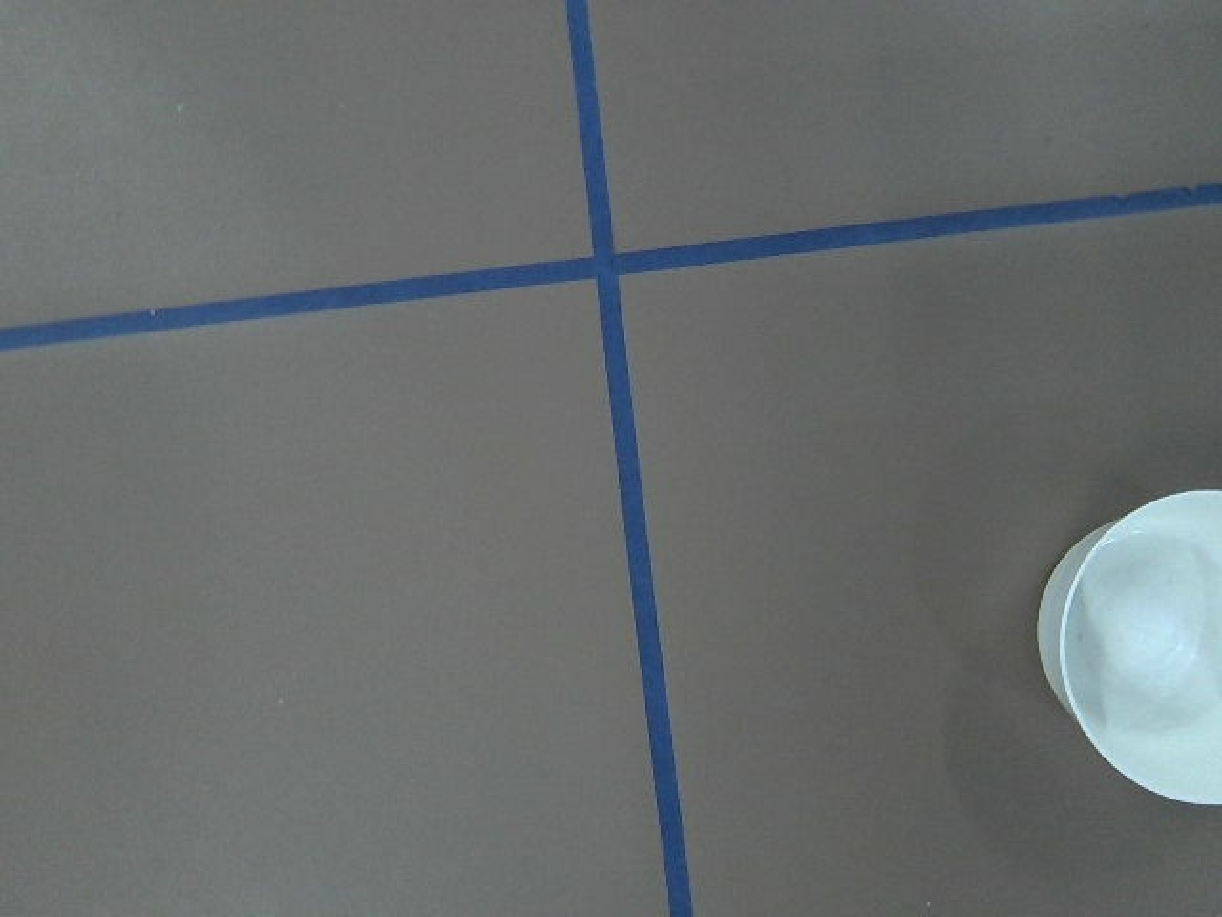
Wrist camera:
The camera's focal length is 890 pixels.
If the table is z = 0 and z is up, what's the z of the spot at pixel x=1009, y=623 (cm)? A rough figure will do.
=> 0
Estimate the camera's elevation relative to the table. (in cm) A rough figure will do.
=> 41
